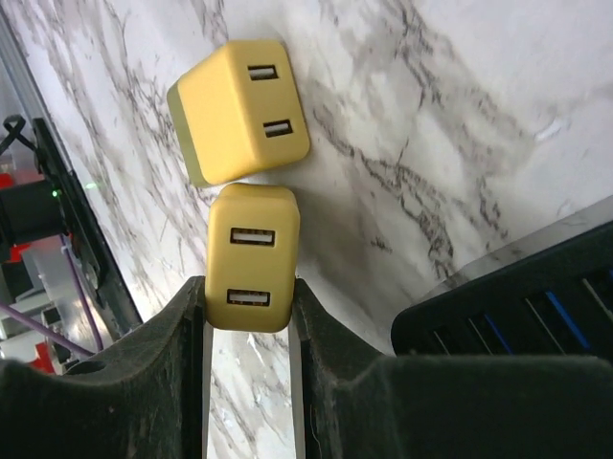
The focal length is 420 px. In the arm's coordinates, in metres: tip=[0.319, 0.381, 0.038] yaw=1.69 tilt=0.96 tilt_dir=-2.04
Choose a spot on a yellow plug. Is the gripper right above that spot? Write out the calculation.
Yellow plug: at (254, 217)
Spot straight below the gripper: (303, 263)
Error right in the image ≈ 0.017 m, after correcting for the viewing angle (in raw pixels, the point is left of the landing spot)
Error up in the image ≈ 0.034 m
Image right, in the arm's axes = (cos(yaw), sin(yaw)) = (cos(1.69), sin(1.69)) = (-0.119, 0.993)
Image up, in the arm's axes = (-sin(yaw), cos(yaw)) = (-0.993, -0.119)
Move = error right * image right + error up * image up = 0.017 * (-0.119, 0.993) + 0.034 * (-0.993, -0.119) = (-0.036, 0.013) m
Goal = tip + move = (0.319, 0.381) + (-0.036, 0.013) = (0.283, 0.394) m
Distance to move = sqrt((-0.036)^2 + 0.013^2) = 0.038 m
Lined up (within 0.02 m)? 0.038 >= 0.02, so no
